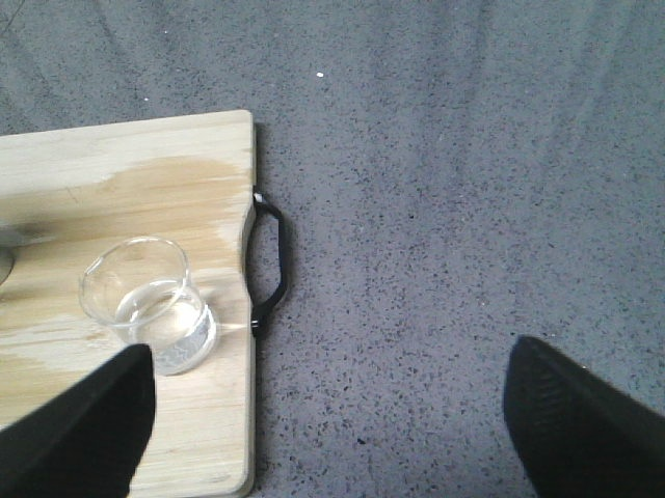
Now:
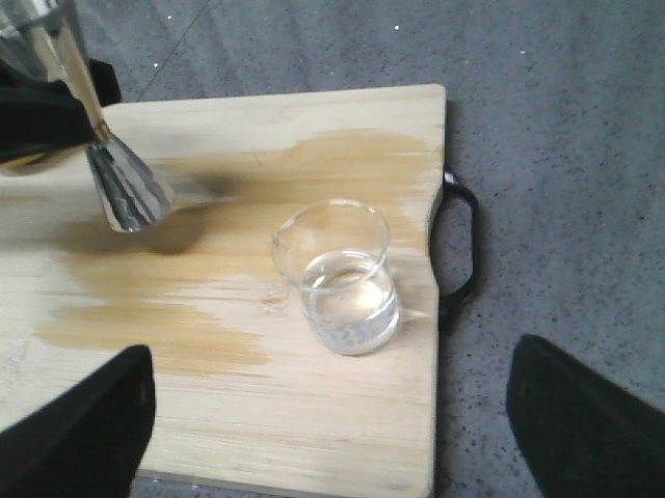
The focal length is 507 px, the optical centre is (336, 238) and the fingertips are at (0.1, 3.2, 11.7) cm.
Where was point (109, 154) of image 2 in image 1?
out of view
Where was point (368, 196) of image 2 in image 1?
[185, 222]
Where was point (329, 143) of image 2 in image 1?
[145, 173]
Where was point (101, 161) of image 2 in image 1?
out of view
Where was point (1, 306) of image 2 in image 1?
out of view
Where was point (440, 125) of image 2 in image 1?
[248, 149]
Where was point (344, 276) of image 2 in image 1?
[161, 303]
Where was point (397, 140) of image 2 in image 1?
[210, 166]
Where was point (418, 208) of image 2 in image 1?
[231, 229]
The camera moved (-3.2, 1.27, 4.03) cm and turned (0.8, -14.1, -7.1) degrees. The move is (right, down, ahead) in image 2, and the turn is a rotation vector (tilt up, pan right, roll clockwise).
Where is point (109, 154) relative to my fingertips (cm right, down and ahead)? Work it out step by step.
In image 1: out of view, so can't triangulate
Depth by eye ≈ 26.1 cm
Right of the camera = (x − centre x) × depth ÷ focal length = (109 − 336) × 26.1 ÷ 507 = -11.7 cm
Down from the camera = (y − centre y) × depth ÷ focal length = (154 − 238) × 26.1 ÷ 507 = -4.3 cm
From the fingertips = (right, down, depth) − fingertips = (-11.7, -4.3, 26.1) − (0.1, 3.2, 11.7) = (-11.8, -7.5, 14.4) cm
Between the fingers? no
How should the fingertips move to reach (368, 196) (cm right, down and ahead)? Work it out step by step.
In image 1: (185, 222)
Lens distortion: small
Corrected for the turn = (185, 222) rotated by (-0.8, 14.1, 7.1) degrees = (316, 219)
Parallax in x = 316 − 368 = -52 px
Pixels from centre = 316 − 336 = -20 px
Depth = (focal length × move right − pixels from centre × move ahead) ÷ parallax = (507 × (-3.2) − (-20) × 4.03) ÷ (-52) = (-1622.4 − (-80.6)) ÷ (-52) = -1541.8 ÷ (-52) = 29.6 cm
Right of the camera = (x − centre x) × depth ÷ focal length = (368 − 336) × 29.6 ÷ 507 = 1.9 cm
Down from the camera = (y − centre y) × depth ÷ focal length = (196 − 238) × 29.6 ÷ 507 = -2.5 cm
From the fingertips = (right, down, depth) − fingertips = (1.9, -2.5, 29.6) − (0.1, 3.2, 11.7) = (1.8, -5.7, 17.9) cm
Between the fingers? no
